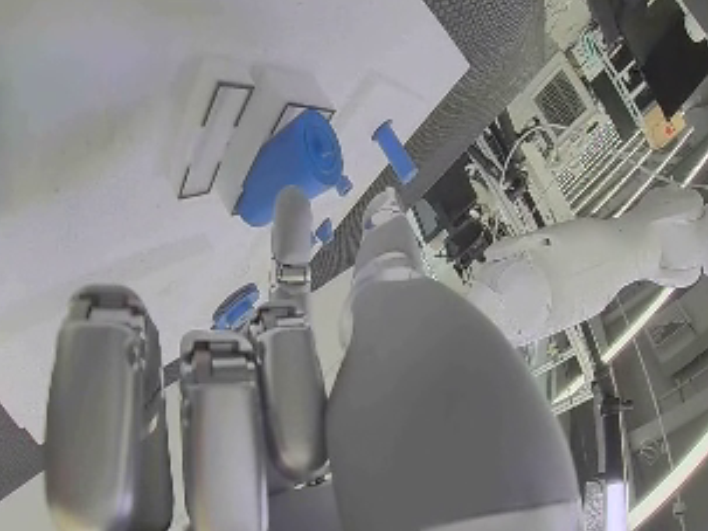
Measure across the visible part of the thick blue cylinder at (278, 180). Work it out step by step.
True size ≈ 6.5 cm
Edge pixels: (238, 213), (335, 136)
Apparent size = √((335 − 238)² + (213 − 136)²) = 124 px
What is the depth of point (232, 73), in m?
0.111
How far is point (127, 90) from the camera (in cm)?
8.8
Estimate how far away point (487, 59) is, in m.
0.303
